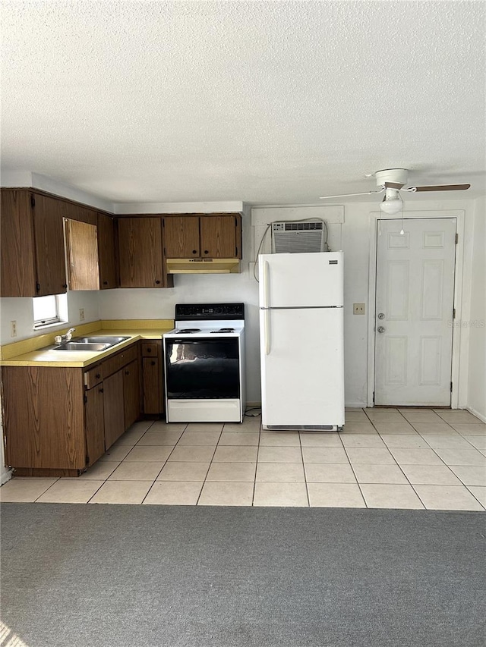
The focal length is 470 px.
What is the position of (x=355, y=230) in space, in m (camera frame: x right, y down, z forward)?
(1.15, -0.95, 4.84)

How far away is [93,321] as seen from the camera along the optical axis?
16.2 ft

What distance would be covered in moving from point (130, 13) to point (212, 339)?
3.32 meters

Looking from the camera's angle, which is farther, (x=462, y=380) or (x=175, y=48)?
(x=462, y=380)

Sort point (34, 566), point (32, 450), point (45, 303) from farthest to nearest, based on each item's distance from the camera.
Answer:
1. point (45, 303)
2. point (32, 450)
3. point (34, 566)

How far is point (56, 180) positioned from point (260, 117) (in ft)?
6.57

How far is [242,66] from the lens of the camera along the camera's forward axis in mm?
1583

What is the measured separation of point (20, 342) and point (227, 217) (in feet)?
7.25

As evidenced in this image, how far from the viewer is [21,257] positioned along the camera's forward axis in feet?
10.5

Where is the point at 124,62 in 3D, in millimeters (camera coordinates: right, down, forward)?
(-388, -853, 1547)

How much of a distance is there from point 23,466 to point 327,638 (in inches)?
95.8

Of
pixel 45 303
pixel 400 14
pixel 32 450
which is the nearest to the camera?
pixel 400 14

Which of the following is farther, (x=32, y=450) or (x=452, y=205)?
(x=452, y=205)

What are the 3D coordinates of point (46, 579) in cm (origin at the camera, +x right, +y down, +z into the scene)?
(-96, 125, 231)

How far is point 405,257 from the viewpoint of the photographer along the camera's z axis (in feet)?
15.8

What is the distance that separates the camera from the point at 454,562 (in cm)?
239

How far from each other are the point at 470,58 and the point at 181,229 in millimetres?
3403

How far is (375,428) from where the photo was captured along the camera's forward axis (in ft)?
14.3

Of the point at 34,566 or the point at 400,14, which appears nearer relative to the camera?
the point at 400,14

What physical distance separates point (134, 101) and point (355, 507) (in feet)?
8.38

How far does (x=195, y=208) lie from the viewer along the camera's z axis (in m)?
4.64

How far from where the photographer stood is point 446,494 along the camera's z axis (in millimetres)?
3088

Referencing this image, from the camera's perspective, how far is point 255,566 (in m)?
2.38
